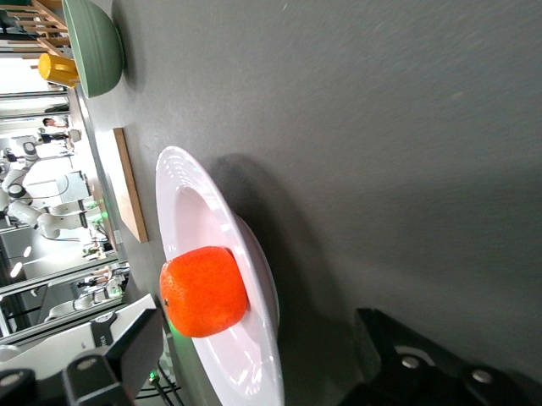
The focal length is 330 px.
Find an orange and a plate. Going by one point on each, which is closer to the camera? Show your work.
Orange: at (201, 287), depth ≈ 22.7 cm
Plate: at (240, 359), depth ≈ 25.9 cm
Compare the depths: 22.7 < 25.9
Answer: orange
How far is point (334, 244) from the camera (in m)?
0.153
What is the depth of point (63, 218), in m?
2.384
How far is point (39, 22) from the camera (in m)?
0.867
